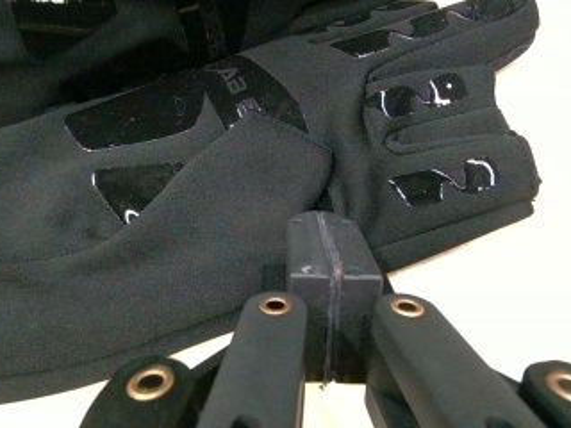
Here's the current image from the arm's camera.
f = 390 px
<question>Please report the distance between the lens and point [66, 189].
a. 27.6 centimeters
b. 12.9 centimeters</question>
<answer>b</answer>
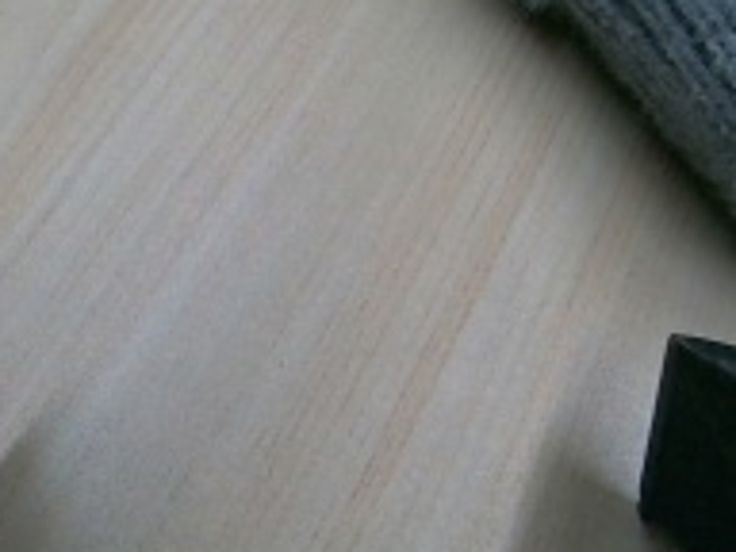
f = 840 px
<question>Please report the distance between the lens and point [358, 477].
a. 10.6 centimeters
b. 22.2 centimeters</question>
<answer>a</answer>
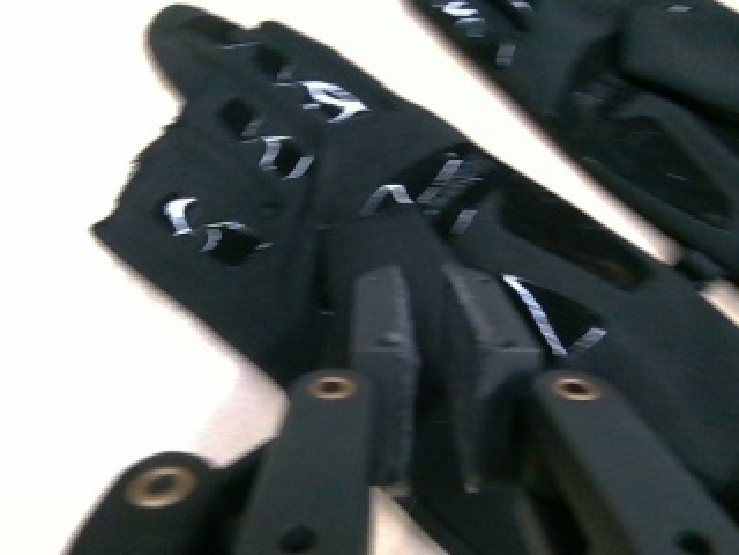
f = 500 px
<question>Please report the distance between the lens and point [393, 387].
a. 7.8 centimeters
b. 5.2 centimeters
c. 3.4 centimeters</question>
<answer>a</answer>
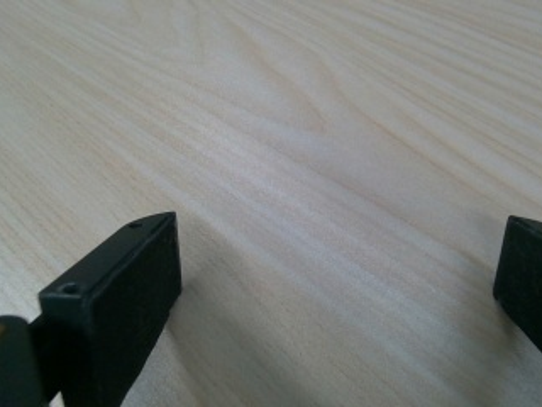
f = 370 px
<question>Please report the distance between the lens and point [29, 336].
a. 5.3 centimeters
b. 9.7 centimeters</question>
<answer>a</answer>
